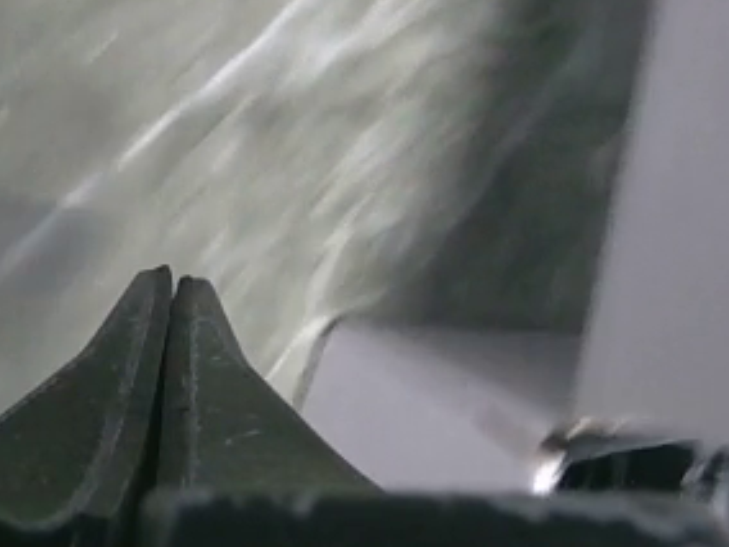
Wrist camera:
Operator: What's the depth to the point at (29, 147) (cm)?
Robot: Maybe 16.0 centimetres.
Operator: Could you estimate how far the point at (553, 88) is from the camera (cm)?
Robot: 27.3 centimetres, roughly.
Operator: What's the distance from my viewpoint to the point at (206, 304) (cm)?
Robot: About 12.8 centimetres from the camera.
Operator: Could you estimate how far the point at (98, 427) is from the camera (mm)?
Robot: 88 millimetres.
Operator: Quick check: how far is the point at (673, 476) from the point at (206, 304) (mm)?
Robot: Close to 205 millimetres.
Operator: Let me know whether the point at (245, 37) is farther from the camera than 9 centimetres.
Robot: Yes.
